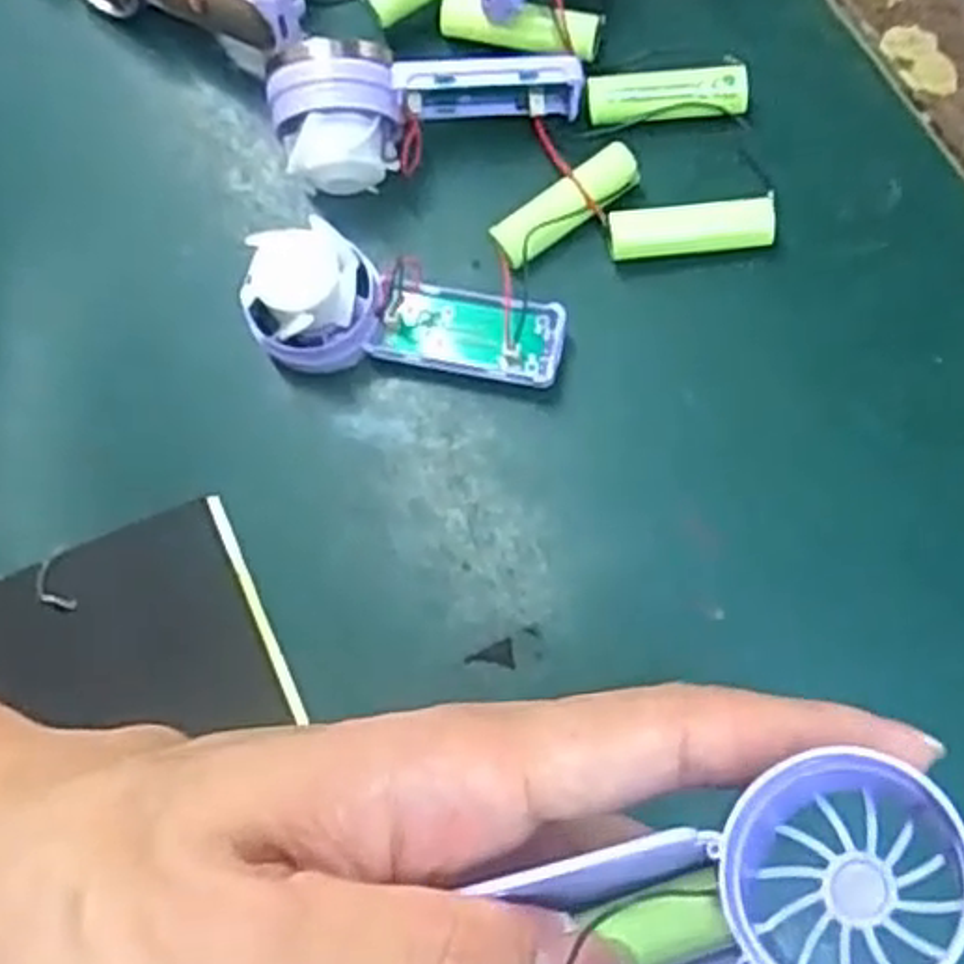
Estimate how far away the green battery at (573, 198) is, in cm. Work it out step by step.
Edge pixels: (498, 252), (636, 159)
Real size ≈ 5.1 cm
Size in pixels = √((636 − 498)² + (252 − 159)²) = 166 px
Focal length ≈ 1160 px
Depth = focal length × real size ÷ size in pixels = 1160 × 5.1 ÷ 166 = 35.6 cm
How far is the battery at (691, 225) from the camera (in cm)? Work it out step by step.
Edge pixels: (608, 238), (777, 222)
Real size ≈ 5.2 cm
Size in pixels = √((777 − 608)² + (238 − 222)²) = 170 px
Depth = focal length × real size ÷ size in pixels = 1160 × 5.2 ÷ 170 = 35.5 cm
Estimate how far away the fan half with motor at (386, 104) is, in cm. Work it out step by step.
Edge pixels: (264, 92), (581, 114)
Real size ≈ 9.7 cm
Size in pixels = √((581 − 264)² + (114 − 92)²) = 318 px
Depth = focal length × real size ÷ size in pixels = 1160 × 9.7 ÷ 318 = 35.4 cm
